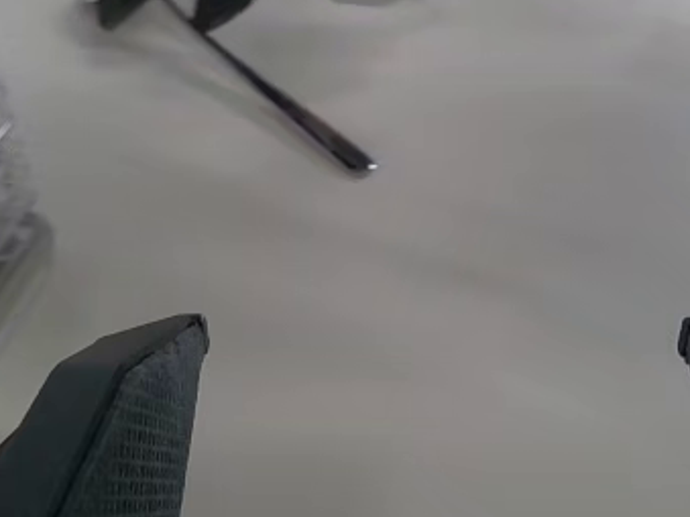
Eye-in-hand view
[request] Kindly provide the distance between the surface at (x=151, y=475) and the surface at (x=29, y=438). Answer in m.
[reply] About 0.016 m.
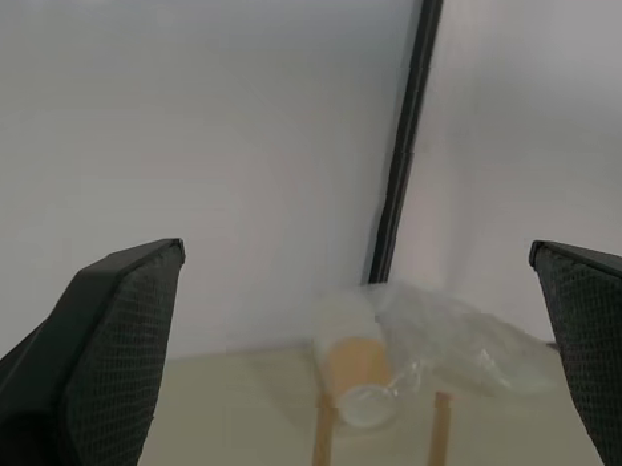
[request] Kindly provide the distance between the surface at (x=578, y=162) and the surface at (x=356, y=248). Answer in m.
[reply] About 0.364 m.
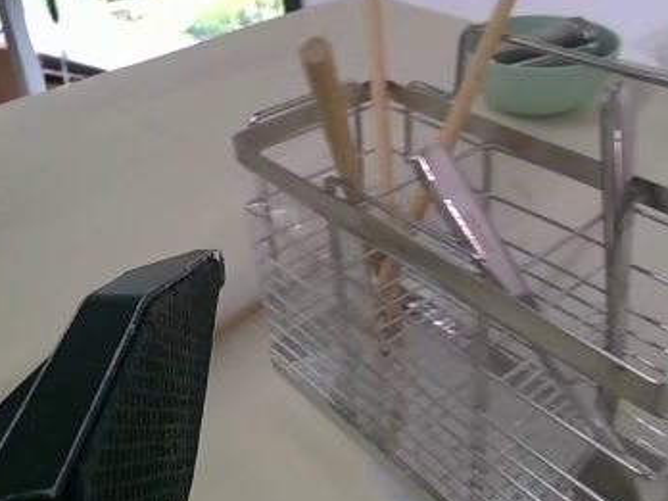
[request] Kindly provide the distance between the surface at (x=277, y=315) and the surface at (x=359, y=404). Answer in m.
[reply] About 0.063 m.
